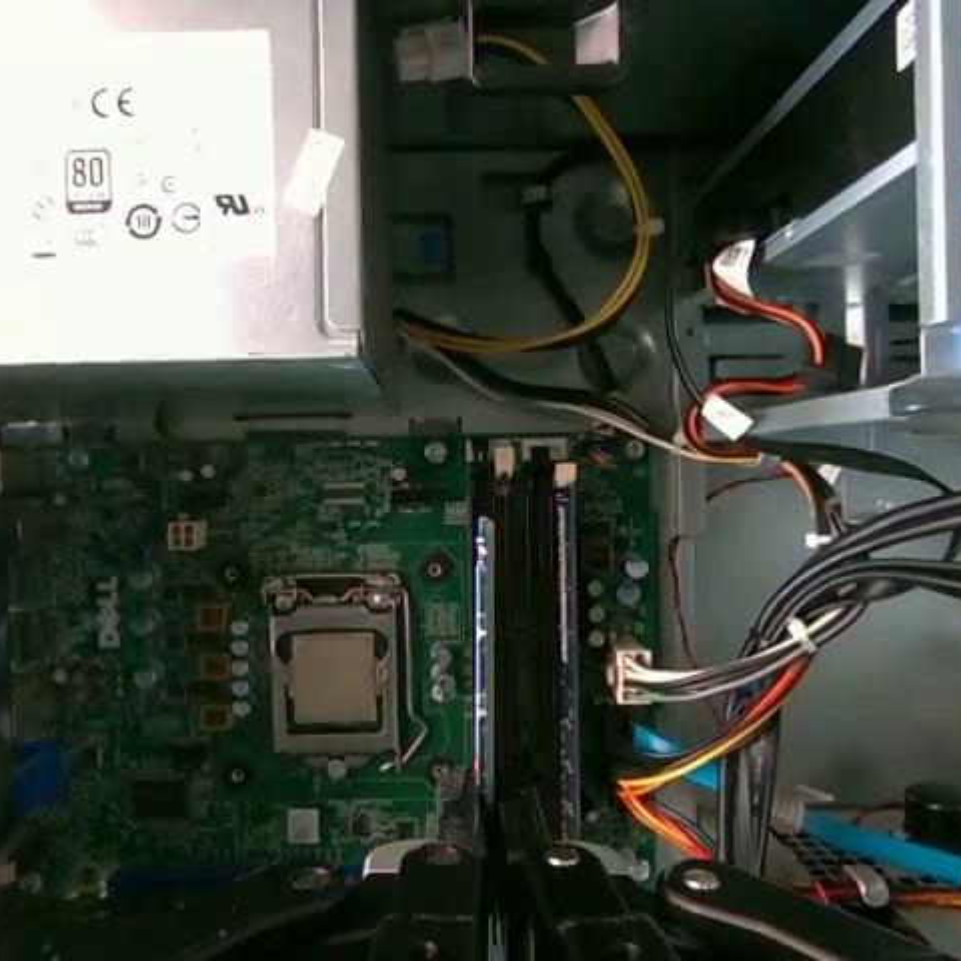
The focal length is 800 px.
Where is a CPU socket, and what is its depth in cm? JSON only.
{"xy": [341, 625], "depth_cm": 28.8}
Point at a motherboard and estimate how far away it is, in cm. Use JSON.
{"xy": [247, 649], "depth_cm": 29.1}
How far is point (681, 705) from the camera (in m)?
0.300
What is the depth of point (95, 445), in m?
0.292
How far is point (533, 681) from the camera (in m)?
0.285
